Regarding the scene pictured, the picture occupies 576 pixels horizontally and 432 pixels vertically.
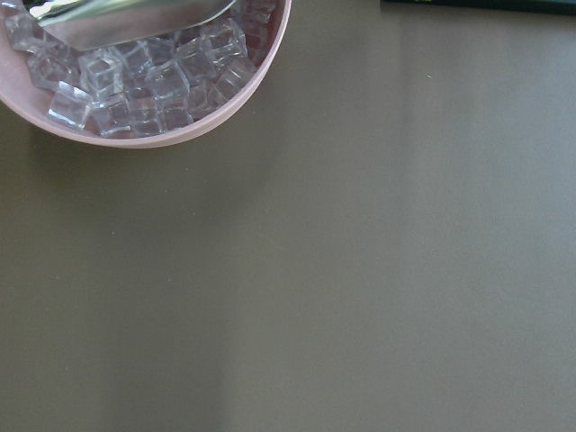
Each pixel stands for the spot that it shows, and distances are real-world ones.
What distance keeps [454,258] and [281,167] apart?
158mm

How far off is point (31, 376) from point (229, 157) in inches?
8.93

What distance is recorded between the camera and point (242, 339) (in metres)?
0.325

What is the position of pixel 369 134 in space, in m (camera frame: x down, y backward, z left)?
(-0.066, -0.343, -0.066)

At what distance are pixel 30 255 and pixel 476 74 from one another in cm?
39.2

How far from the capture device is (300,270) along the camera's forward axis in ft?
1.087

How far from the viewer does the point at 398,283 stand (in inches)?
13.10

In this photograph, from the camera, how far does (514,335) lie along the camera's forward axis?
0.332m

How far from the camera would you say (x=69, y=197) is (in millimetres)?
330

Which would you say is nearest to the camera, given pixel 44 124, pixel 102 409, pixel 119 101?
pixel 44 124

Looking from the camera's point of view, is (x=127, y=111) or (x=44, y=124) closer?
(x=44, y=124)

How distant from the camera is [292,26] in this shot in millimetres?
350

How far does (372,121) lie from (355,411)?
0.231 meters

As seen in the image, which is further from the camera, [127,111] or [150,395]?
[150,395]

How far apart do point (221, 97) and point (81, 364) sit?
0.751ft

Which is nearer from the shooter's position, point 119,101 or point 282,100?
point 119,101

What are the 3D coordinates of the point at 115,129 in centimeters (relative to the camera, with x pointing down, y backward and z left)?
(-5.9, -28.5, 11.9)

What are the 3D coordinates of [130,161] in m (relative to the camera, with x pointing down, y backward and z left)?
(-0.043, -0.335, 0.128)

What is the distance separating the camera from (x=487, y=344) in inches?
13.01

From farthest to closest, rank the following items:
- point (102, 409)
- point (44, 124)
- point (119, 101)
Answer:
point (102, 409)
point (119, 101)
point (44, 124)

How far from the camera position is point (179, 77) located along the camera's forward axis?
28.3cm

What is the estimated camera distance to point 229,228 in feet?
1.091

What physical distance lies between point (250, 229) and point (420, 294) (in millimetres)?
146
